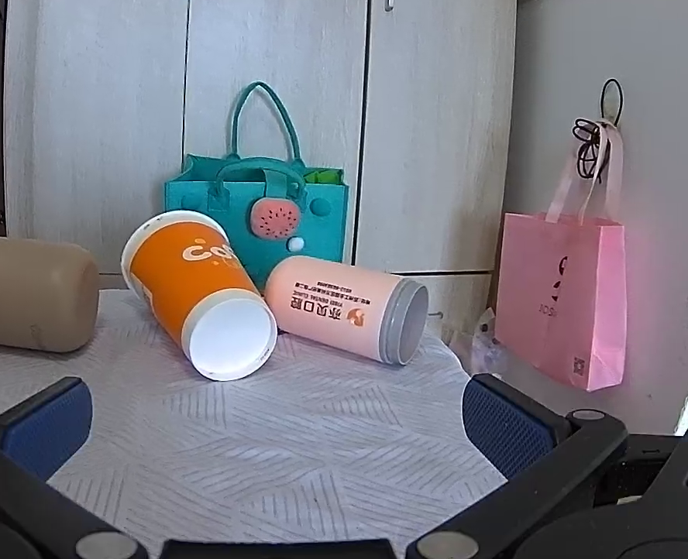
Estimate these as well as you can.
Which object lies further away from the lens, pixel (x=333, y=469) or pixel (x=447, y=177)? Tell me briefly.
Looking at pixel (x=333, y=469) and pixel (x=447, y=177), the one further back is pixel (x=447, y=177).
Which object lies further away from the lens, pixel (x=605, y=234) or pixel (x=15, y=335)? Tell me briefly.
Looking at pixel (x=605, y=234) and pixel (x=15, y=335), the one further back is pixel (x=605, y=234).
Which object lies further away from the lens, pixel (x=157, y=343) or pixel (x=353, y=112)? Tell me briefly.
Looking at pixel (x=157, y=343) and pixel (x=353, y=112), the one further back is pixel (x=353, y=112).
